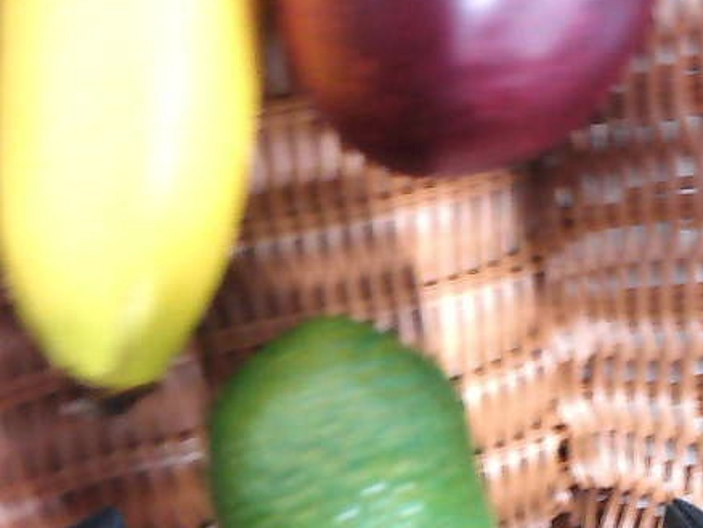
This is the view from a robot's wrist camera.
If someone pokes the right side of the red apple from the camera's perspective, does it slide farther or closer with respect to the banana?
Closer.
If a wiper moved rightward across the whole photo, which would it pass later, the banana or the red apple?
The red apple.
